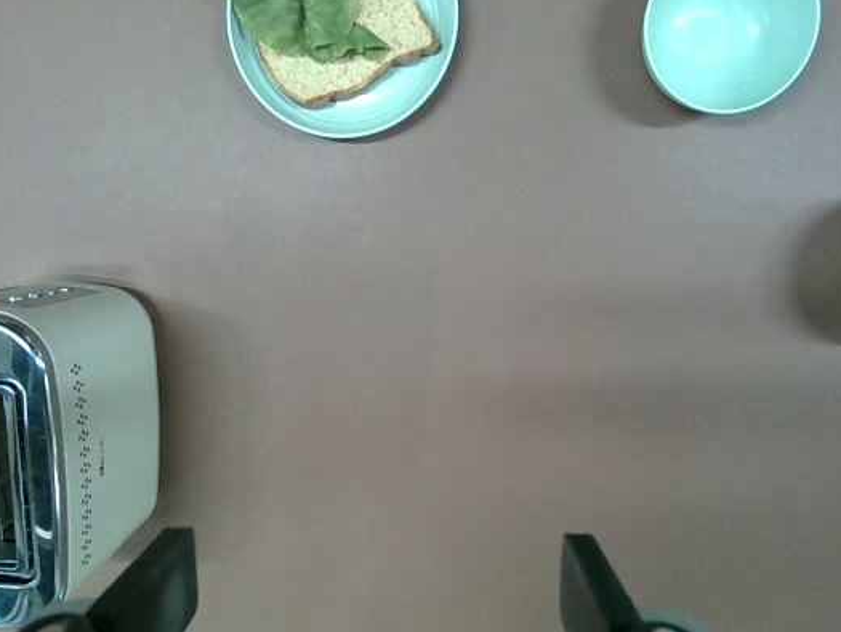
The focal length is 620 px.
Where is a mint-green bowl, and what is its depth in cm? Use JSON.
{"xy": [731, 13], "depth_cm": 52.0}
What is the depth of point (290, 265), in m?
0.586
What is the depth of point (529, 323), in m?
0.583
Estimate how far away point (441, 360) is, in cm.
59.4
